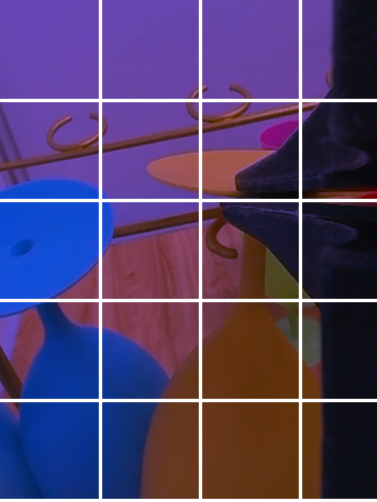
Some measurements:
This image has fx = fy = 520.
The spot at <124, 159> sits 31.7in from the camera.
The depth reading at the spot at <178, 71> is 29.1in.
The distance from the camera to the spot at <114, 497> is 8.7in.
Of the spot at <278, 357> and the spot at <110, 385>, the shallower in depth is the spot at <278, 357>.
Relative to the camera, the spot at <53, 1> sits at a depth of 26.1in.
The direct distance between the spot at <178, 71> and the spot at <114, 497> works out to 24.9in.
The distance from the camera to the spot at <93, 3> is 26.4in.
